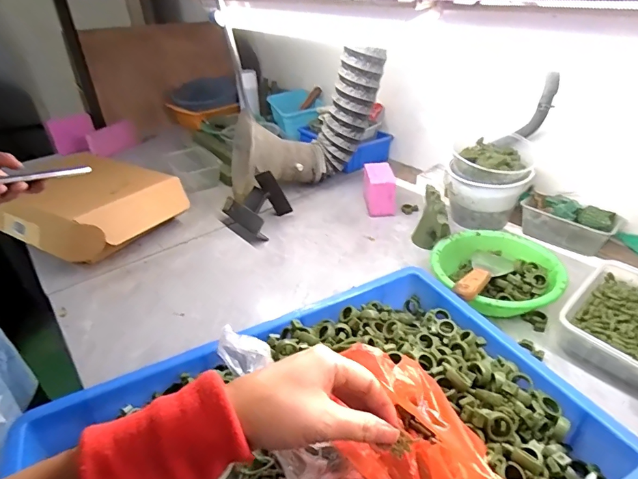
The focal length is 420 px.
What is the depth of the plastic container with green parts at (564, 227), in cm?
83.9
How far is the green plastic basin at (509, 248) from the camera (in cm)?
71.8
